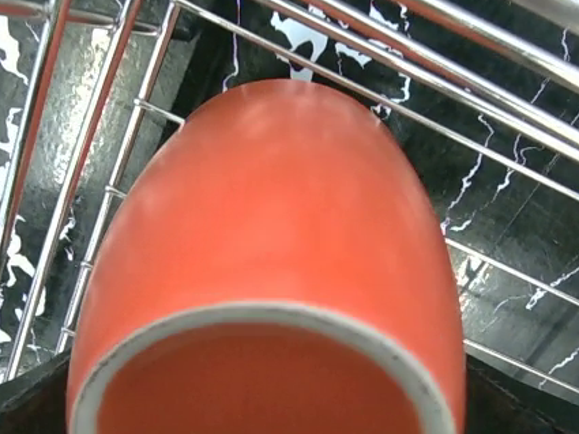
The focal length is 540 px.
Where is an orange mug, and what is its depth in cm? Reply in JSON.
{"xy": [267, 374], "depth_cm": 7.6}
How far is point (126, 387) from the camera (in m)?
0.079
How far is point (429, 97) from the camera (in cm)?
17.9
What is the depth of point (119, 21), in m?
0.164
